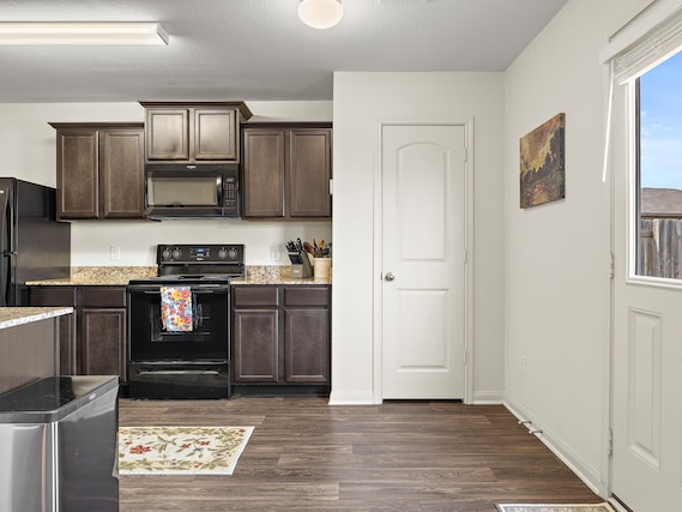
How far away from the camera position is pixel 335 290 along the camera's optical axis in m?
3.84

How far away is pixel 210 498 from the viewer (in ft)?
7.67

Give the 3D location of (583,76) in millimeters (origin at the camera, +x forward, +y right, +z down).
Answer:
(2545, 1217, -904)

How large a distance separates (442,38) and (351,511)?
8.97 feet

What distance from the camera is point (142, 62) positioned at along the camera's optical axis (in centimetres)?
361

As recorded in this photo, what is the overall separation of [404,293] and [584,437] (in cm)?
162

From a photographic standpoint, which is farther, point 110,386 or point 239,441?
point 239,441

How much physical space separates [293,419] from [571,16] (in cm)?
293

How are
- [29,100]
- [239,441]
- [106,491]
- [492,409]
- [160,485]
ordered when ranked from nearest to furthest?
[106,491]
[160,485]
[239,441]
[492,409]
[29,100]

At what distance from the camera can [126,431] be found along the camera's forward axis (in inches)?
127

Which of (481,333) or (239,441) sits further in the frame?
(481,333)

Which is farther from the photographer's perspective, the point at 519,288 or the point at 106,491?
the point at 519,288

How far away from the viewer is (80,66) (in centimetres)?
368

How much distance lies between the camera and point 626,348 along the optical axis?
7.10ft

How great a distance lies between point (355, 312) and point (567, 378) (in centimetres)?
158

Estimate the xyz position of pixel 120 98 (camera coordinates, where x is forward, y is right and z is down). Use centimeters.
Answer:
(450, -193, -137)

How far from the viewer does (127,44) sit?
3253 millimetres

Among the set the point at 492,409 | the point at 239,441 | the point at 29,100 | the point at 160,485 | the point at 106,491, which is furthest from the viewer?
the point at 29,100

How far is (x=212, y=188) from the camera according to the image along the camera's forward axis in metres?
4.20

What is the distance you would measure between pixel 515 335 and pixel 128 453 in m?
2.56

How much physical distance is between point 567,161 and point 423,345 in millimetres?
1729

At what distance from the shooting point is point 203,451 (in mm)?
2872

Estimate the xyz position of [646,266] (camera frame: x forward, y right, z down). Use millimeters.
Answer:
(2068, 1251, 44)
